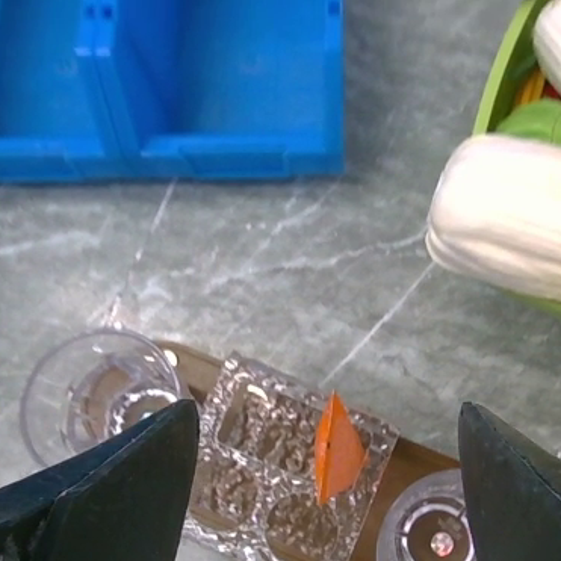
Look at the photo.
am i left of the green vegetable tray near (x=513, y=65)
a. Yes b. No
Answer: a. Yes
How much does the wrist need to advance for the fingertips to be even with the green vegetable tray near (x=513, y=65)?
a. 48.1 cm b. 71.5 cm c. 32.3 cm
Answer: c. 32.3 cm
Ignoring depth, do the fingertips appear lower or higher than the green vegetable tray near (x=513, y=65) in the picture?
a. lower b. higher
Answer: a. lower
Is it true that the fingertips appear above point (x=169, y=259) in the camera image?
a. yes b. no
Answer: b. no
